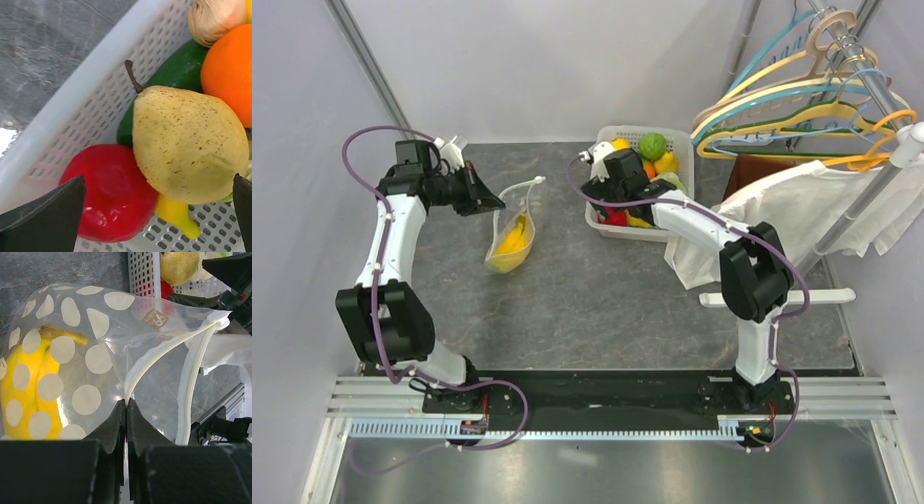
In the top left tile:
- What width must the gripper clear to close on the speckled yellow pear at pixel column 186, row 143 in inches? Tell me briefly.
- Just about 2.9 inches.
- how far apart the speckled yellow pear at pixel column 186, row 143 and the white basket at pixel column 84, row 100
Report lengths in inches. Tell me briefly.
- 2.5 inches
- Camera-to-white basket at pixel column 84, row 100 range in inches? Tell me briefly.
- It's about 5.8 inches away.
